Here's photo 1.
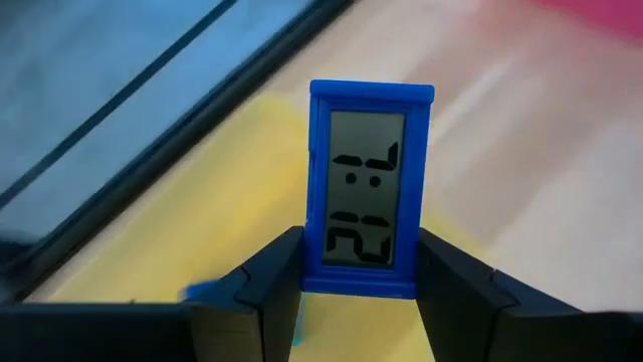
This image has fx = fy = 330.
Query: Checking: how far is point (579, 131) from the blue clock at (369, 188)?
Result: Approximately 234 mm
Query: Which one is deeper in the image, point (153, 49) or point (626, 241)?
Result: Point (153, 49)
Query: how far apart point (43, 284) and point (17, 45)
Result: Approximately 2271 mm
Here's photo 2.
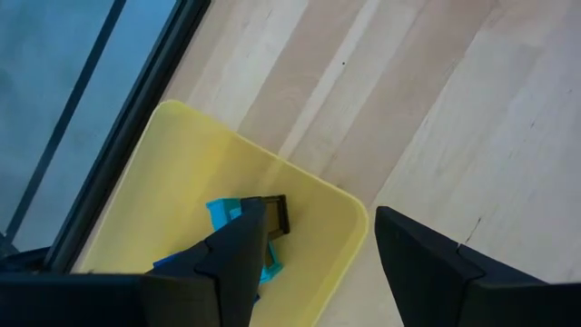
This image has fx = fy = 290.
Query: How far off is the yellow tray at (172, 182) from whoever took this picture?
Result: Approximately 297 mm
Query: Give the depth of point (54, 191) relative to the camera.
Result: Approximately 1506 mm
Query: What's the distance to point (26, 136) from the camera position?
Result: Approximately 1587 mm
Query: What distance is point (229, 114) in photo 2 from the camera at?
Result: Approximately 288 mm
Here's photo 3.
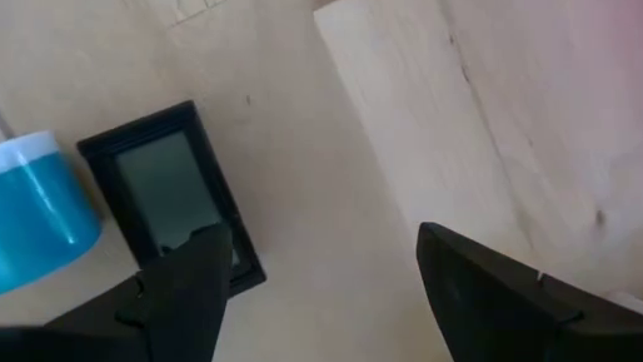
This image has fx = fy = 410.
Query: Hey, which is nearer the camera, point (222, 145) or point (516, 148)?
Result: Point (222, 145)
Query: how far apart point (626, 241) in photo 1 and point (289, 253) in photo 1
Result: Approximately 244 mm
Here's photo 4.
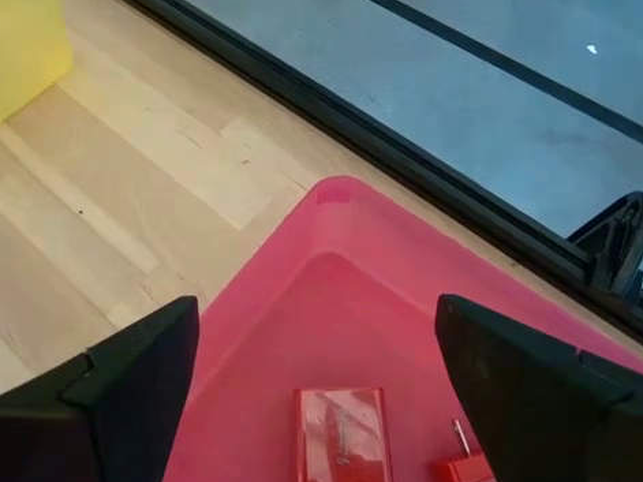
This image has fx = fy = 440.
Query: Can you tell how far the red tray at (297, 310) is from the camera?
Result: Approximately 266 mm
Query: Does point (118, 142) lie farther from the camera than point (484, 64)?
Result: No
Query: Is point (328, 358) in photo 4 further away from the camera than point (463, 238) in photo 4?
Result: No
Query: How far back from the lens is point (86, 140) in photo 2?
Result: Approximately 1465 mm
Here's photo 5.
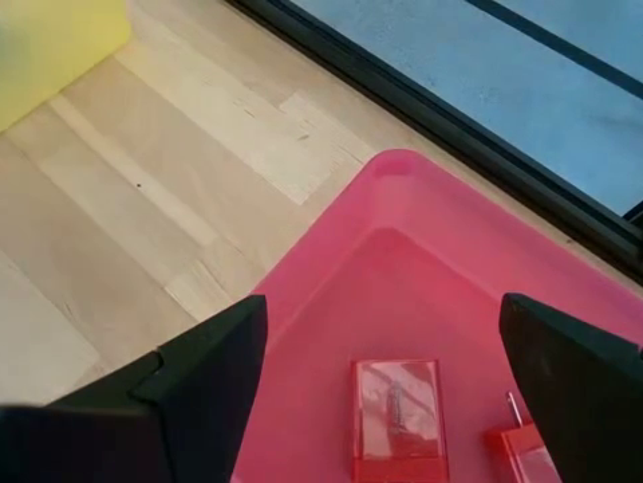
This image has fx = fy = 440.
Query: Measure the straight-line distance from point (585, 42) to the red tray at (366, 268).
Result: Approximately 1675 mm
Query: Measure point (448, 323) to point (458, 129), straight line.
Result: Approximately 129 mm
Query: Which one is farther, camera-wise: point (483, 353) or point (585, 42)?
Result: Point (585, 42)
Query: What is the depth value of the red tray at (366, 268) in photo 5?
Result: Approximately 266 mm
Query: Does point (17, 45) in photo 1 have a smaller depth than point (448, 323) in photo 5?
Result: No
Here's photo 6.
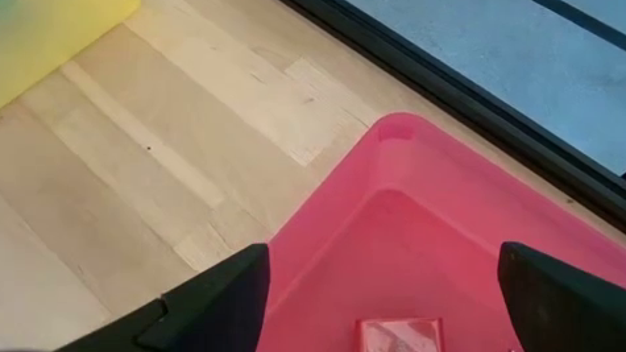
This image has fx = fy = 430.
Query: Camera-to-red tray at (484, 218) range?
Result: Approximately 245 mm
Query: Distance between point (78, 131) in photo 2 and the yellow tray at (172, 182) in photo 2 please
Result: Approximately 1547 mm
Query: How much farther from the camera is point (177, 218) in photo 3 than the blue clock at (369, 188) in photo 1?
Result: 31 mm
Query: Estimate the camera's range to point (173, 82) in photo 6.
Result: Approximately 324 mm
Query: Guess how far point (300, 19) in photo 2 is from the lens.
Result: Approximately 274 mm
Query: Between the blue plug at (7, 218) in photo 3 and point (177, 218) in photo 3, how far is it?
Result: Approximately 44 mm
